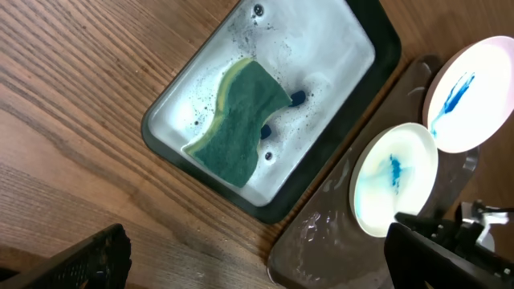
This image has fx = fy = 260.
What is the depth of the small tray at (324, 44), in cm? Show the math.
True span: about 18.8 cm
Edge pixels: (211, 36), (345, 135)
Span in pixels = sqrt((345 - 211)^2 + (135 - 36)^2) = 167 px
Distance = focal length * true span / span in pixels = 260 * 18.8 / 167 = 29.3 cm
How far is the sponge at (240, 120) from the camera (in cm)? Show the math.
True span: about 10.9 cm
Edge pixels: (212, 171), (267, 72)
Span in pixels = sqrt((267 - 212)^2 + (171 - 72)^2) = 113 px
Distance = focal length * true span / span in pixels = 260 * 10.9 / 113 = 25.1 cm
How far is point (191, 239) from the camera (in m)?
0.30
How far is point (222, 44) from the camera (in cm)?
25.6
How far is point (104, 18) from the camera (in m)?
0.22
